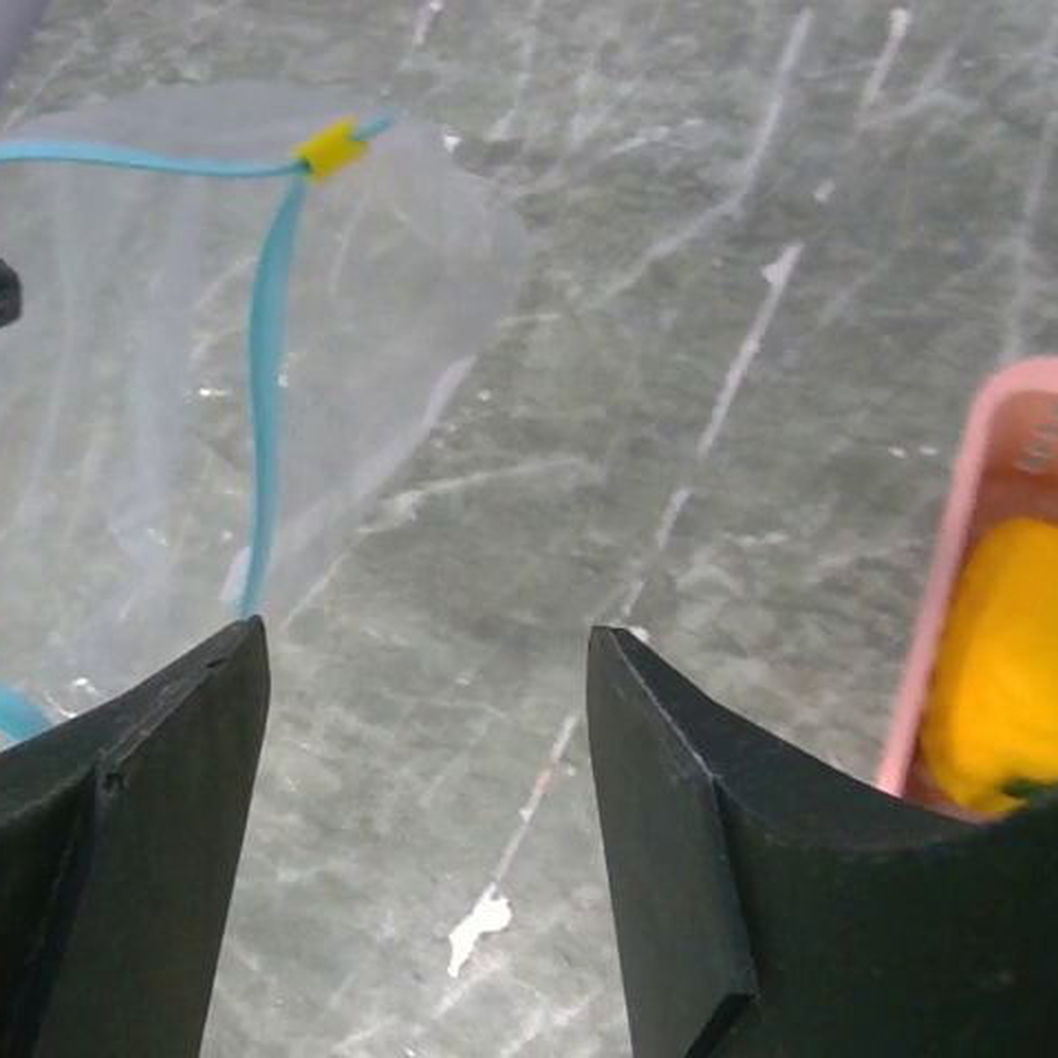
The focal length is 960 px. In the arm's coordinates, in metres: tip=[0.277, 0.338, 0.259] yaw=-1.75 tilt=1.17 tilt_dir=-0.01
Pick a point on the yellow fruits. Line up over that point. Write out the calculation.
Yellow fruits: pixel (1056, 664)
Spot straight below the gripper: (689, 727)
Gap right in the image ≈ 0.116 m
Gap up in the image ≈ 0.011 m
Image right, in the arm's axes = (cos(yaw), sin(yaw)) = (cos(-1.75), sin(-1.75)) = (-0.178, -0.984)
Image up, in the arm's axes = (-sin(yaw), cos(yaw)) = (0.984, -0.178)
Move = gap right × image right + gap up × image up = 0.116 × (-0.178, -0.984) + 0.011 × (0.984, -0.178) = (-0.010, -0.116) m
New position = tip + move = (0.277, 0.338) + (-0.010, -0.116) = (0.267, 0.222) m
Length of the move = √((-0.010)² + (-0.116)²) = 0.116 m
Lined up already (within 0.02 m)? 0.116 ≥ 0.02, so no
